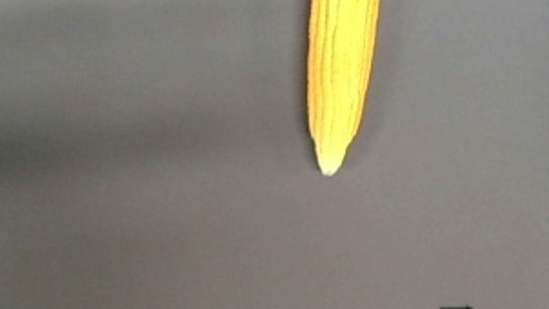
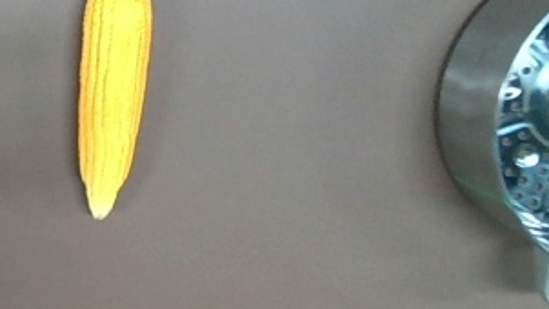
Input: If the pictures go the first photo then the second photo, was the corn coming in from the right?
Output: yes
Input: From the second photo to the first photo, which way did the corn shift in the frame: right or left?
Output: right
